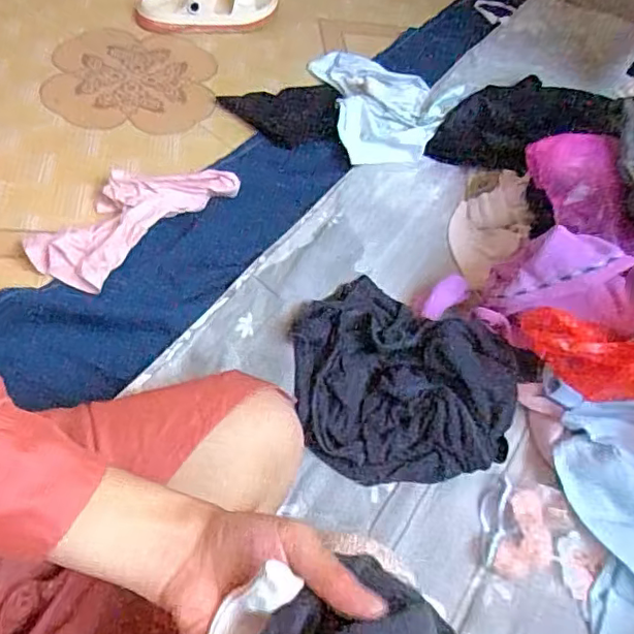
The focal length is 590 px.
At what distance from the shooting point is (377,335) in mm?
691

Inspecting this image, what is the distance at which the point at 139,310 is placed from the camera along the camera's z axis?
0.679 meters

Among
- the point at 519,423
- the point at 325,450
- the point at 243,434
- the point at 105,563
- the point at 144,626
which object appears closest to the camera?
the point at 105,563

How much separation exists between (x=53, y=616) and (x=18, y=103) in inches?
31.24

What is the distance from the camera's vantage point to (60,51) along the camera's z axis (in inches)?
38.40

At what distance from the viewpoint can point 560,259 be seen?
0.662 metres

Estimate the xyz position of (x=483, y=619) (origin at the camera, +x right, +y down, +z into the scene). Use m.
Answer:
(0.150, 0.272, 0.587)

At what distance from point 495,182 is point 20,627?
795 mm

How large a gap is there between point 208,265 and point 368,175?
298 millimetres

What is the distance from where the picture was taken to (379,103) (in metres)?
0.941

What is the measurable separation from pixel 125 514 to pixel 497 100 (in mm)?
857

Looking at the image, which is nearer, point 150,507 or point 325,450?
point 150,507

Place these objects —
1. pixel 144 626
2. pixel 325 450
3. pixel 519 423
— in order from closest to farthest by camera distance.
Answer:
pixel 144 626, pixel 325 450, pixel 519 423

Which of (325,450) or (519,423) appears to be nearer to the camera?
(325,450)

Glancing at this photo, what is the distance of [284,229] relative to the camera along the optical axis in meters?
0.791

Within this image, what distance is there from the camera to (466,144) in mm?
930

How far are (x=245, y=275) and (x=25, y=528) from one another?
47.0 centimetres

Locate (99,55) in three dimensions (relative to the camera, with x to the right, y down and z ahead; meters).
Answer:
(-0.391, -0.471, 0.982)

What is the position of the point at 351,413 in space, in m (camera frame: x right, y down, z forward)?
(0.035, 0.101, 0.654)

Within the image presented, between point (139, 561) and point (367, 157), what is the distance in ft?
2.389

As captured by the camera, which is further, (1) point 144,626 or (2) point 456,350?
(2) point 456,350

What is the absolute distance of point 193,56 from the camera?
1.010 m

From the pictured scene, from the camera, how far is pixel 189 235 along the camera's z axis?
0.761 meters
